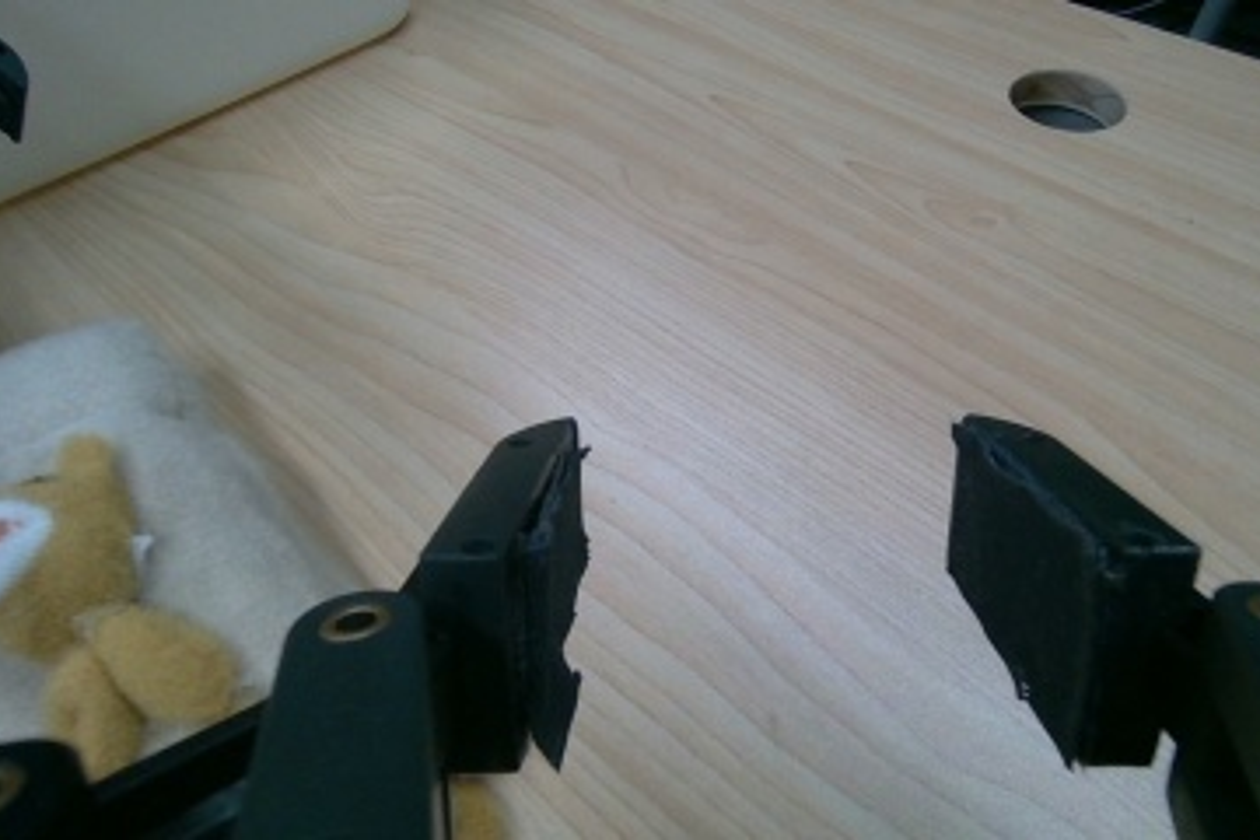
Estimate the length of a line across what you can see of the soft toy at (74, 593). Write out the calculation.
Physical size ≈ 5.6 cm
Endpoints: (13, 489), (148, 718)
Apparent size = sqrt((148 - 13)^2 + (718 - 489)^2) = 266 px
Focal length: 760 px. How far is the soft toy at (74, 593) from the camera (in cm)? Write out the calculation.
Depth = focal length * physical size / apparent size = 760 * 5.6 / 266 = 16.0 cm
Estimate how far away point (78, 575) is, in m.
0.154
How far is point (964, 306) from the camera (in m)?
0.265
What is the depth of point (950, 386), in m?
0.244
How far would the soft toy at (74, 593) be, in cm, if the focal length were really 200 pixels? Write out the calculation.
Depth = focal length * physical size / apparent size = 200 * 5.6 / 266 = 4.2 cm
